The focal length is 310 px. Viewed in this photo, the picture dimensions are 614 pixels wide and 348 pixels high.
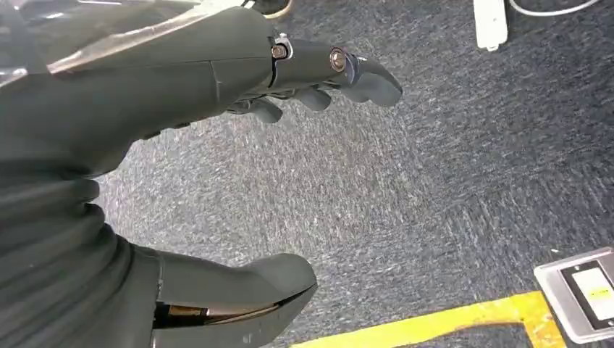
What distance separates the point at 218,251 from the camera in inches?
33.85

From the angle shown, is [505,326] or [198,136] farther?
[198,136]

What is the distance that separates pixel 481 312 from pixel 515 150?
0.991 feet

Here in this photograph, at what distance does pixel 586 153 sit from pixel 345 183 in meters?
0.447

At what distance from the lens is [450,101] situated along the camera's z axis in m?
0.658

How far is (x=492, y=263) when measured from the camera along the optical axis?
54.8 cm

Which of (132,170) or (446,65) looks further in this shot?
(132,170)

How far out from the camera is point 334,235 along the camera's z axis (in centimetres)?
70.6

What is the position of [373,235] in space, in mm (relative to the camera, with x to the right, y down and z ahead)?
(131, 128, 663)

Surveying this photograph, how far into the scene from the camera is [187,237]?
92.8 centimetres

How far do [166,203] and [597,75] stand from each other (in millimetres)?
1118

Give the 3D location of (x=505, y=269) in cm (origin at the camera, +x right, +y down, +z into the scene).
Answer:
(33.7, 16.3, 53.8)

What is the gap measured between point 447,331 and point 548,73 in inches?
20.46

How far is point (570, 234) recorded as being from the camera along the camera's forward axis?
50.8cm

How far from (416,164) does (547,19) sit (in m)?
0.383

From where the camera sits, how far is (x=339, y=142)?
0.762 m

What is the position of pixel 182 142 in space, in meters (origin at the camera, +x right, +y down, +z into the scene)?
(-0.440, -0.113, 1.045)

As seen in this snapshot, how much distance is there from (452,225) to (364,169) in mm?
219

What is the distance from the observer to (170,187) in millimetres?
1018

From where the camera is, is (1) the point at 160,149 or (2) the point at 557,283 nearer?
(2) the point at 557,283

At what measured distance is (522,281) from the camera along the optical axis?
0.522 metres
